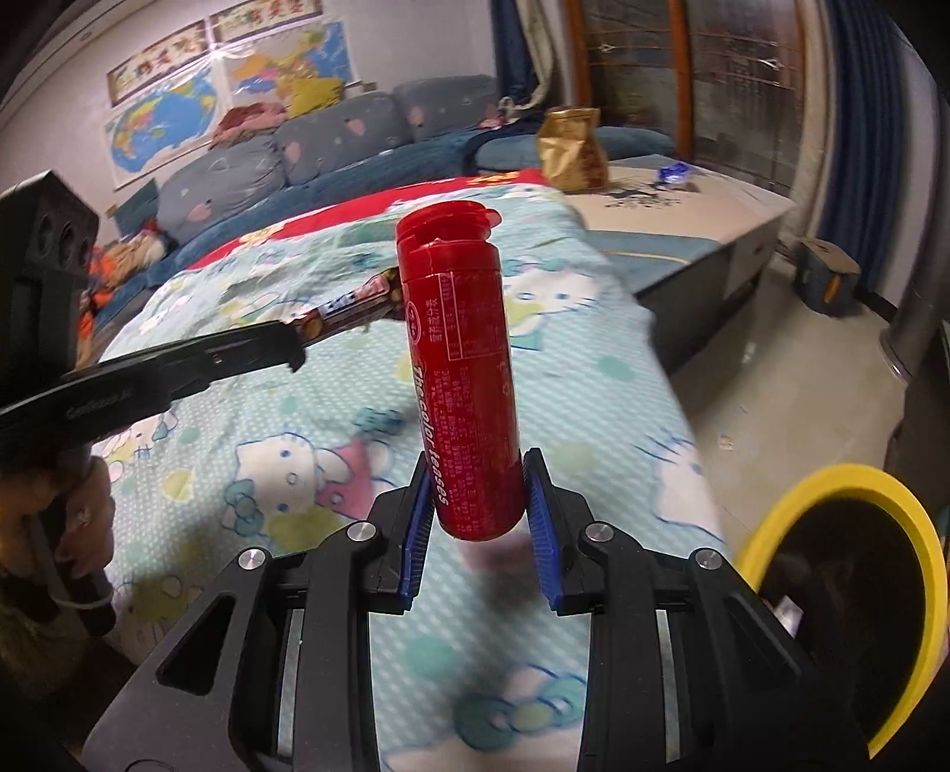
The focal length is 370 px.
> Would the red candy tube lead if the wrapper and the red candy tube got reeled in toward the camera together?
yes
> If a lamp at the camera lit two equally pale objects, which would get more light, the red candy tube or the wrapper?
the red candy tube
